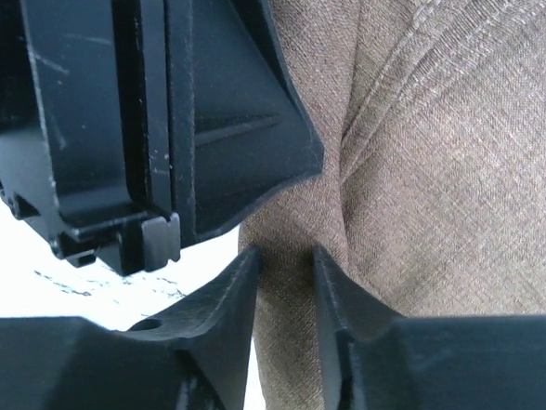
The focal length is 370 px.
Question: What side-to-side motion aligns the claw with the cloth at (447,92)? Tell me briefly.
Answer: The left/right gap between the gripper fingers and the cloth at (447,92) measures 67 millimetres right.

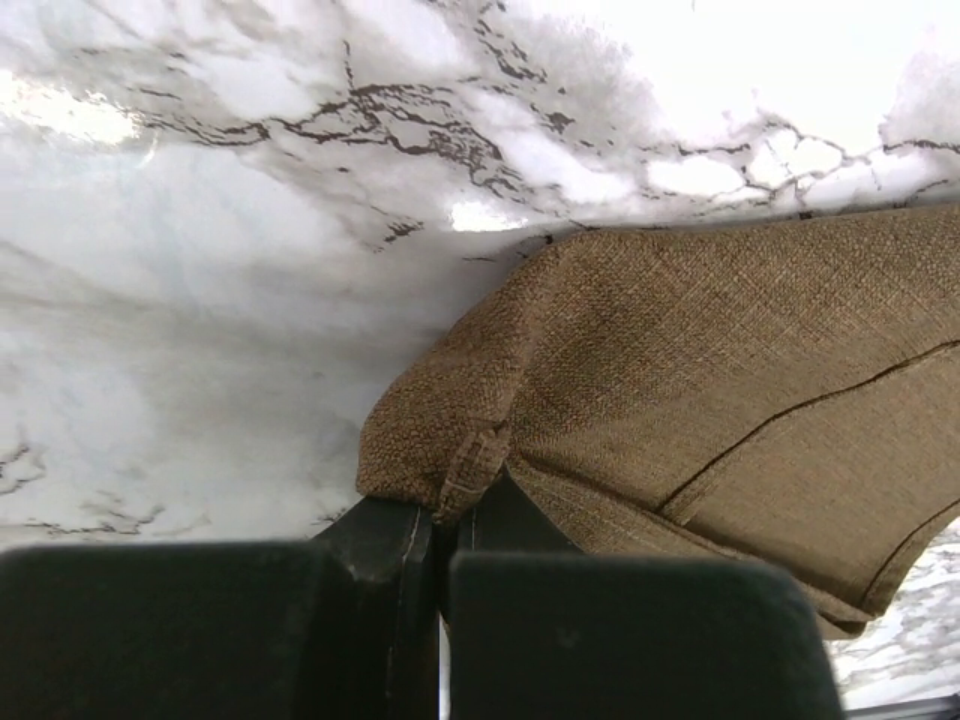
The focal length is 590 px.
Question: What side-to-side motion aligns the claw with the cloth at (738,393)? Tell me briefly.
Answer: The left/right gap between the gripper fingers and the cloth at (738,393) measures 78 millimetres right.

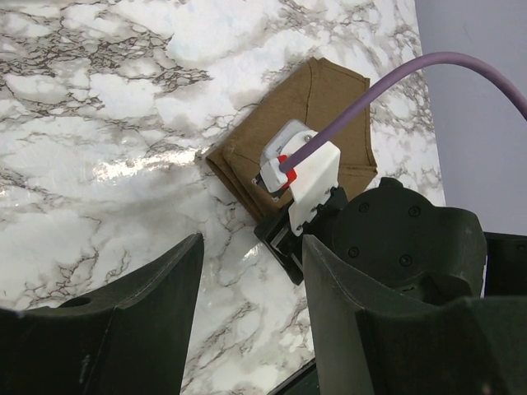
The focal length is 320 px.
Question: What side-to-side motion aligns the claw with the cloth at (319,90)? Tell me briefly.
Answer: The left/right gap between the gripper fingers and the cloth at (319,90) measures 83 millimetres right.

